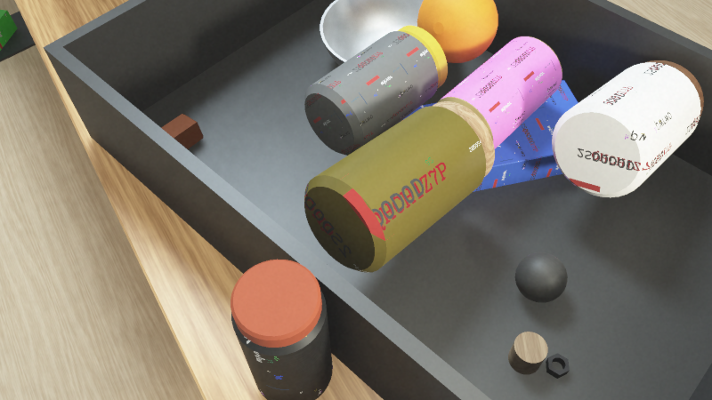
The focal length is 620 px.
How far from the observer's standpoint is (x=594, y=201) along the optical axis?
601 mm

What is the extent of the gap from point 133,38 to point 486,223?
1.268 feet

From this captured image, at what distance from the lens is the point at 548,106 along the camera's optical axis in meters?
0.627

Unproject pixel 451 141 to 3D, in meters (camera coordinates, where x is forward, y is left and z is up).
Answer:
(0.490, -0.075, 0.046)

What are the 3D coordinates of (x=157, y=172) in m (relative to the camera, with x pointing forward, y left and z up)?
(0.552, 0.174, 0.024)

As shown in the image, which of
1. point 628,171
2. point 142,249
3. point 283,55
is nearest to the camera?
point 628,171

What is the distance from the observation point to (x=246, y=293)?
15.85 inches

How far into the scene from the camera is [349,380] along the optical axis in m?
0.503

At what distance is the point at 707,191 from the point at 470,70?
0.275 metres

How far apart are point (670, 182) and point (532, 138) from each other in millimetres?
147

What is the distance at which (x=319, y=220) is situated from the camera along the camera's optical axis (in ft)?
1.569

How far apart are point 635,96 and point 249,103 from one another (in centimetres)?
38.6

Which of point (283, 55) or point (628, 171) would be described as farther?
point (283, 55)

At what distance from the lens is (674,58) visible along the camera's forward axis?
57.0 centimetres

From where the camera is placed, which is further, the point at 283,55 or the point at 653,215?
the point at 283,55

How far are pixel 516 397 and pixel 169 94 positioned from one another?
0.474 m

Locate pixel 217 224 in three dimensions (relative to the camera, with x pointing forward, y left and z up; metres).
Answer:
(0.518, 0.114, -0.020)

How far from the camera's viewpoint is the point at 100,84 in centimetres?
53.4

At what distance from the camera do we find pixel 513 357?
49.3 centimetres

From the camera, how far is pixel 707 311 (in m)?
0.532

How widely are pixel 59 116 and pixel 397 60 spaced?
1268 mm

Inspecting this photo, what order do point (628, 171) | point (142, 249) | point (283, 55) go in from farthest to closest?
point (283, 55) > point (142, 249) > point (628, 171)
